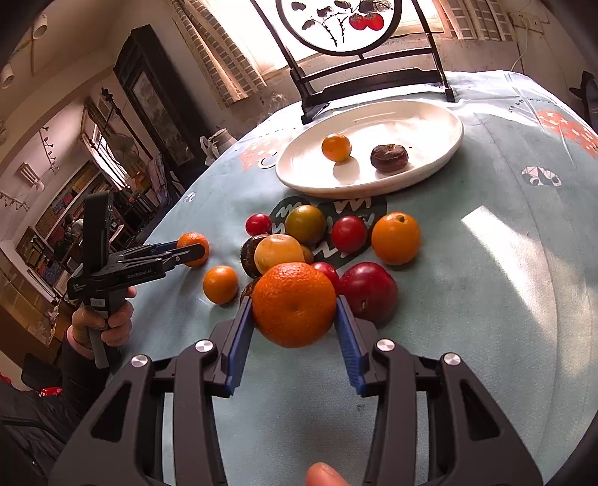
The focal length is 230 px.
Depth to the point at (188, 251), please. The camera is 9.8 inches from the point at (188, 251).
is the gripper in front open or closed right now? partly open, around an orange fruit
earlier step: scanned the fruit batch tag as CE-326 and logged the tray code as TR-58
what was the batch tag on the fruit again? CE-326
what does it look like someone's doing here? picking up and sorting fruit
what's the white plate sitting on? the white plate is on the table, which has a light blue-green cloth over it.
Could you check which is nearer to the camera, the small orange fruit located at (336, 147) or the dark brown fruit located at (390, 157)? The dark brown fruit is closest.
